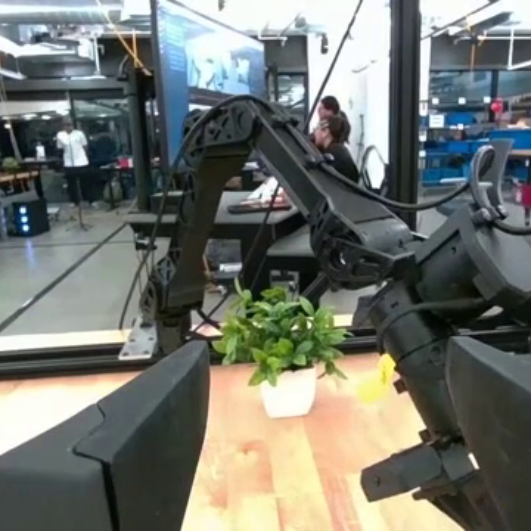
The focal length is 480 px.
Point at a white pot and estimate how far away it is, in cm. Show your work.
Location: (288, 397)
Edge pixels: (263, 398), (314, 390)
Span in the image = √((314 − 263)² + (398 − 390)²) = 52 px
Actual span ≈ 6.4 cm
Distance = focal length × actual span / span in the image = 480 × 6.4 / 52 = 59.1 cm
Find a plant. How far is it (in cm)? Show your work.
Location: (282, 334)
Edge pixels: (222, 330), (334, 345)
Span in the image = √((334 − 222)² + (345 − 330)²) = 113 px
Actual span ≈ 13.6 cm
Distance = focal length × actual span / span in the image = 480 × 13.6 / 113 = 57.8 cm
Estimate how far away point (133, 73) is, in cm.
132.6
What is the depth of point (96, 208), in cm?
570.4
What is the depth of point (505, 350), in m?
0.78
